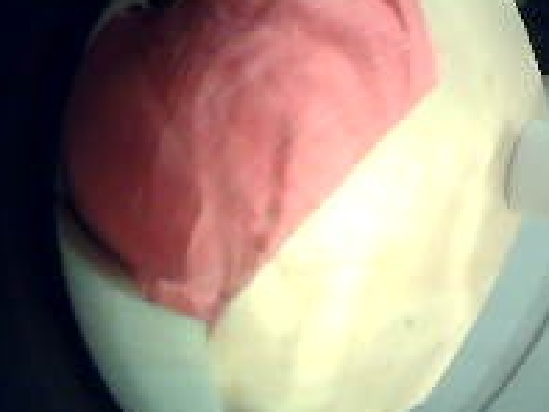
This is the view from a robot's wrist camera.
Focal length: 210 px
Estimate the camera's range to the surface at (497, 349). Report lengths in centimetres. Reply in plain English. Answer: The surface at (497, 349) appears at a camera distance of 41.1 centimetres.
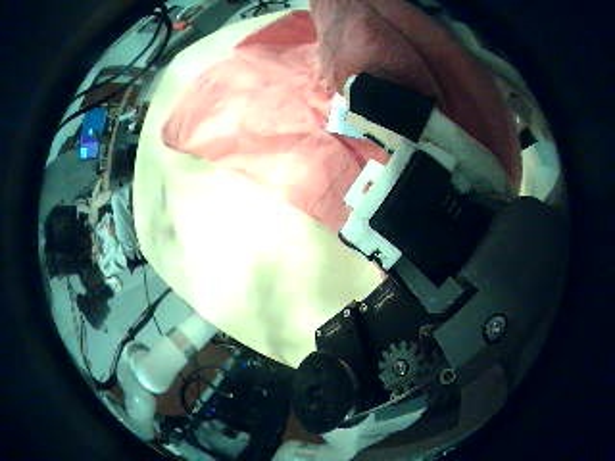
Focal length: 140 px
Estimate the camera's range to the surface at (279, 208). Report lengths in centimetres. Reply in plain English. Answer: The surface at (279, 208) appears at a camera distance of 17.0 centimetres.
